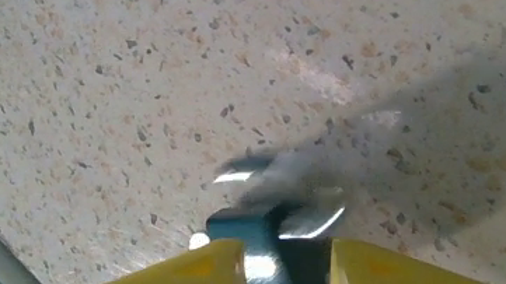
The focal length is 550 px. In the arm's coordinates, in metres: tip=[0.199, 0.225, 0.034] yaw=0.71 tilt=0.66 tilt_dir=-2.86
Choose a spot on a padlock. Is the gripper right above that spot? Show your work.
Padlock: at (268, 242)
Where the gripper would land: (359, 208)
Error right in the image ≈ -0.014 m
Error up in the image ≈ -0.006 m
Image right, in the arm's axes = (cos(yaw), sin(yaw)) = (cos(0.71), sin(0.71)) = (0.758, 0.652)
Image up, in the arm's axes = (-sin(yaw), cos(yaw)) = (-0.652, 0.758)
Move = error right * image right + error up * image up = -0.014 * (0.758, 0.652) + (-0.006) * (-0.652, 0.758) = (-0.007, -0.014) m
Goal = tip + move = (0.199, 0.225) + (-0.007, -0.014) = (0.192, 0.211) m
Length of the move = sqrt((-0.007)^2 + (-0.014)^2) = 0.016 m
Lined up (within 0.02 m)? 0.016 < 0.02, so yes
